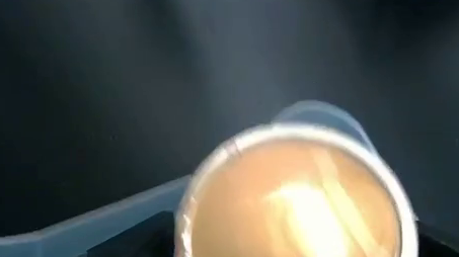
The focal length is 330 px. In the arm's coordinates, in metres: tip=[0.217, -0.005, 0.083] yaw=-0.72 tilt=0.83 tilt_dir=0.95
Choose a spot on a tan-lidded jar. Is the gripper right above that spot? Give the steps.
Tan-lidded jar: at (290, 252)
Spot straight below the gripper: (282, 227)
Error right in the image ≈ 0.003 m
Error up in the image ≈ -0.015 m
Image right, in the arm's axes = (cos(yaw), sin(yaw)) = (cos(-0.72), sin(-0.72)) = (0.752, -0.659)
Image up, in the arm's axes = (-sin(yaw), cos(yaw)) = (0.659, 0.752)
Move = error right × image right + error up × image up = 0.003 × (0.752, -0.659) + (-0.015) × (0.659, 0.752) = (-0.008, -0.013) m
Goal = tip + move = (0.217, -0.005) + (-0.008, -0.013) = (0.209, -0.018) m
Length of the move = √((-0.008)² + (-0.013)²) = 0.015 m
Lined up (within 0.02 m)? 0.015 < 0.02, so yes
